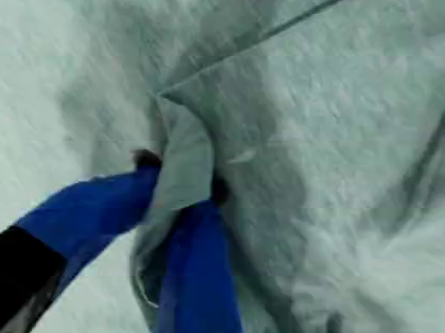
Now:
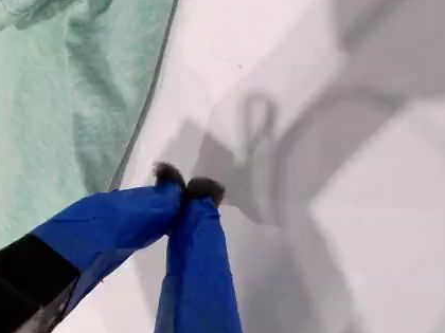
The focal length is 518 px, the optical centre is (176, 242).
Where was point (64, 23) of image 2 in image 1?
hidden
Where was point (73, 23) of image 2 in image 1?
hidden
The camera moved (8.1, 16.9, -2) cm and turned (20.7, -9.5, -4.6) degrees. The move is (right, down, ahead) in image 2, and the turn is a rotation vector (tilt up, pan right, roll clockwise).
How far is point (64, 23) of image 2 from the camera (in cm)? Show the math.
In image 1: hidden, so can't triangulate
Depth ≈ 19.1 cm
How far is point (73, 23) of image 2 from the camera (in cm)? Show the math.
In image 1: hidden, so can't triangulate
Depth ≈ 18.7 cm
